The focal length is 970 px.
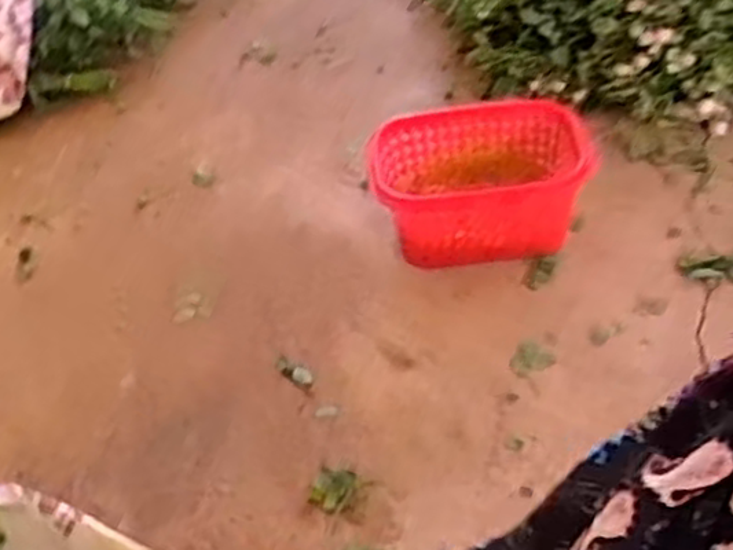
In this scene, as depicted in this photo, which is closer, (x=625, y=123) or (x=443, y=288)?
(x=443, y=288)

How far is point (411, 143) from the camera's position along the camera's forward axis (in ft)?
3.989

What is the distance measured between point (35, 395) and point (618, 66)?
85.3cm

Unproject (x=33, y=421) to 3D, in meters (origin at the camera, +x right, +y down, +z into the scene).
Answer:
(-0.371, 0.163, 1.086)

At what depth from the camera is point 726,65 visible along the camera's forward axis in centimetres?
130.5

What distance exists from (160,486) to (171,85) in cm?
74.6

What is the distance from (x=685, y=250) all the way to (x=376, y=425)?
43.4 centimetres

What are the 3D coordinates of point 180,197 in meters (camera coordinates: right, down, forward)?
(-0.258, -0.108, 1.352)

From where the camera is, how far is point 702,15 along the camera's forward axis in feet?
4.259

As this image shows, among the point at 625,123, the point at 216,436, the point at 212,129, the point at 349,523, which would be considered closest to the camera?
the point at 349,523

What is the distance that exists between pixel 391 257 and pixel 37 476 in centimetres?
47.6

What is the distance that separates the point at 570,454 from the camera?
3.284 ft

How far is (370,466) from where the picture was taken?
0.991m

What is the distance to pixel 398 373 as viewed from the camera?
1.075 m

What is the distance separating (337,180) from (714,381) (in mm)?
1094

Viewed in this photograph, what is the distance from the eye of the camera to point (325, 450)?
102.0 centimetres

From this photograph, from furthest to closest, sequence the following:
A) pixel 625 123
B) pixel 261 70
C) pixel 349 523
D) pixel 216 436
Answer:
1. pixel 261 70
2. pixel 625 123
3. pixel 216 436
4. pixel 349 523

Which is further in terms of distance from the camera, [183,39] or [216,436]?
[183,39]

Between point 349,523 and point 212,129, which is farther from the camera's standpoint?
point 212,129

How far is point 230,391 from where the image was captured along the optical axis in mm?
1085

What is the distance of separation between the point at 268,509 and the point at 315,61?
0.814 m

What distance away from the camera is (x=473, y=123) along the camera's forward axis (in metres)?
1.211

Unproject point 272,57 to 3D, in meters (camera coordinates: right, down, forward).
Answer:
(-0.155, -0.362, 1.614)
